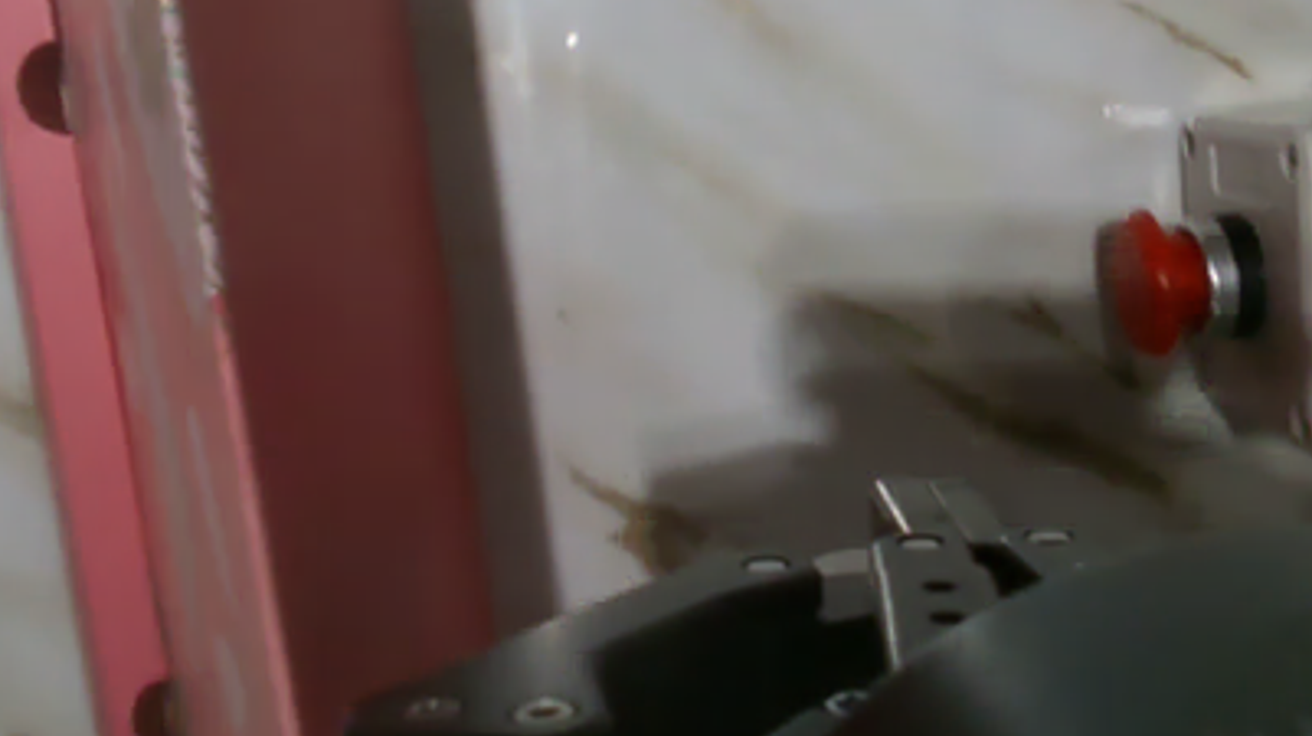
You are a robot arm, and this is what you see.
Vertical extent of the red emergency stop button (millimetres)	50
